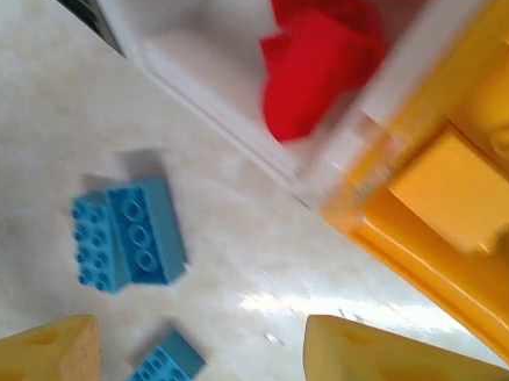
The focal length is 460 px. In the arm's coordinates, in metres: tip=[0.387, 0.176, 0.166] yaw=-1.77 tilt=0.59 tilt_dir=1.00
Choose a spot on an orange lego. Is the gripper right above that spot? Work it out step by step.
Orange lego: pixel (450, 186)
Spot straight below the gripper: (334, 207)
Gap right in the image ≈ 0.036 m
Gap up in the image ≈ 0.008 m
Image right, in the arm's axes = (cos(yaw), sin(yaw)) = (cos(-1.77), sin(-1.77)) = (-0.198, -0.980)
Image up, in the arm's axes = (-sin(yaw), cos(yaw)) = (0.980, -0.198)
Move = gap right × image right + gap up × image up = 0.036 × (-0.198, -0.980) + 0.008 × (0.980, -0.198) = (0.001, -0.037) m
Target = tip + move = (0.387, 0.176) + (0.001, -0.037) = (0.388, 0.139) m
Length of the move = √(0.001² + (-0.037)²) = 0.037 m
Lined up (within 0.02 m)? 0.037 ≥ 0.02, so no
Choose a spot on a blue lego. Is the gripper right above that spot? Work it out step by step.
Blue lego: pixel (169, 369)
Spot straight below the gripper: (334, 207)
Gap right in the image ≈ -0.109 m
Gap up in the image ≈ -0.143 m
Image right, in the arm's axes = (cos(yaw), sin(yaw)) = (cos(-1.77), sin(-1.77)) = (-0.198, -0.980)
Image up, in the arm's axes = (-sin(yaw), cos(yaw)) = (0.980, -0.198)
Move = gap right × image right + gap up × image up = -0.109 × (-0.198, -0.980) + (-0.143) × (0.980, -0.198) = (-0.119, 0.135) m
Target = tip + move = (0.387, 0.176) + (-0.119, 0.135) = (0.268, 0.311) m
Length of the move = √((-0.119)² + 0.135²) = 0.180 m
Lined up (within 0.02 m)? 0.180 ≥ 0.02, so no
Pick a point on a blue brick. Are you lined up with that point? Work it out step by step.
Blue brick: pixel (143, 213)
Spot straight below the gripper: (334, 207)
Gap right in the image ≈ -0.120 m
Gap up in the image ≈ -0.036 m
Image right, in the arm's axes = (cos(yaw), sin(yaw)) = (cos(-1.77), sin(-1.77)) = (-0.198, -0.980)
Image up, in the arm's axes = (-sin(yaw), cos(yaw)) = (0.980, -0.198)
Move = gap right × image right + gap up × image up = -0.120 × (-0.198, -0.980) + (-0.036) × (0.980, -0.198) = (-0.012, 0.125) m
Target = tip + move = (0.387, 0.176) + (-0.012, 0.125) = (0.375, 0.301) m
Length of the move = √((-0.012)² + 0.125²) = 0.126 m
Lined up (within 0.02 m)? 0.126 ≥ 0.02, so no
